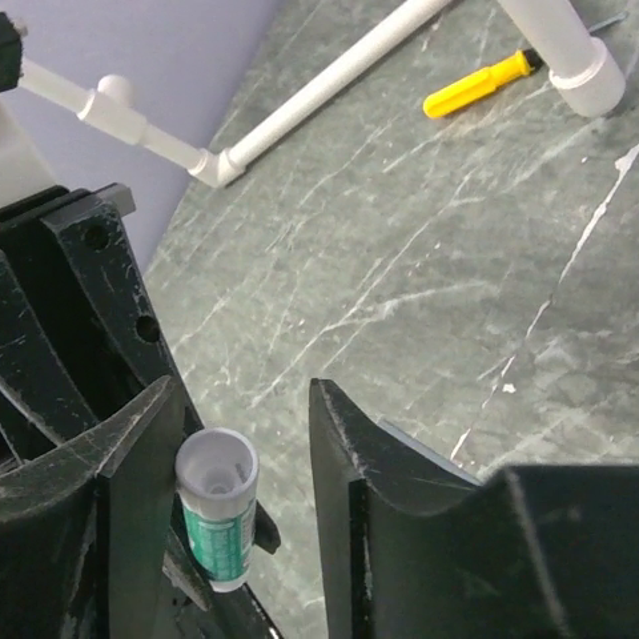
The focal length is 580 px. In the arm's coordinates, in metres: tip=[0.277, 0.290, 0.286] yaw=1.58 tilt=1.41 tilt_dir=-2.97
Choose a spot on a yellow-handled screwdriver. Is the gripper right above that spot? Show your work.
Yellow-handled screwdriver: pixel (469, 89)
Going straight down, the gripper lands at: (607, 507)
Error right in the image ≈ -0.014 m
Error up in the image ≈ 0.313 m
Image right, in the arm's axes = (cos(yaw), sin(yaw)) = (cos(1.58), sin(1.58)) = (-0.009, 1.000)
Image up, in the arm's axes = (-sin(yaw), cos(yaw)) = (-1.000, -0.009)
Move = error right × image right + error up × image up = -0.014 × (-0.009, 1.000) + 0.313 × (-1.000, -0.009) = (-0.313, -0.017) m
Goal = tip + move = (0.277, 0.290) + (-0.313, -0.017) = (-0.036, 0.273) m
Length of the move = √((-0.313)² + (-0.017)²) = 0.313 m
Lined up (within 0.02 m)? 0.313 ≥ 0.02, so no
